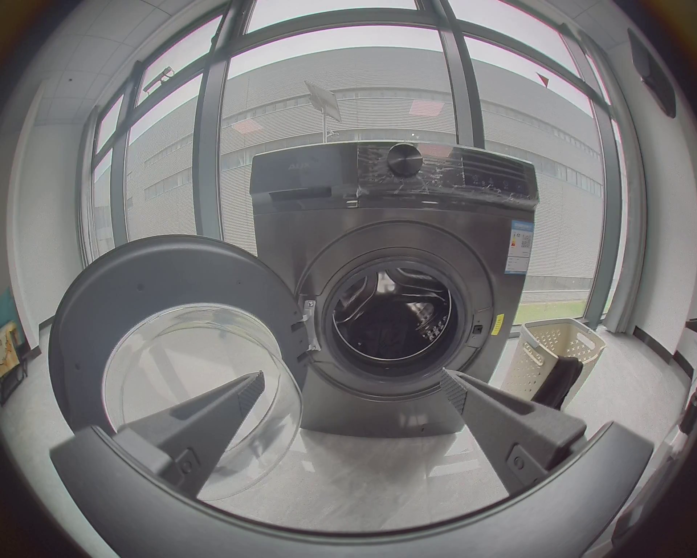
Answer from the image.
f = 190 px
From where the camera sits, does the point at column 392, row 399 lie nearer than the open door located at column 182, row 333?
No
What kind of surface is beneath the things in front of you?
They are on a pale, shiny indoor floor.
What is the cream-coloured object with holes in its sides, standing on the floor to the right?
It is a plastic laundry basket with something dark draped over its edge.
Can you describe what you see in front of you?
A dark grey front-loading machine stands in front of tall windows, with its round door swung open to the left and its drum exposed. A cream basket with a dark cloth over its edge sits to the right, and a large grey building is visible outside. Your two gripper fingers reach in from the bottom of the view.
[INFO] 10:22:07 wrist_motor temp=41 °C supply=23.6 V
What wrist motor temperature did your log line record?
41 °C
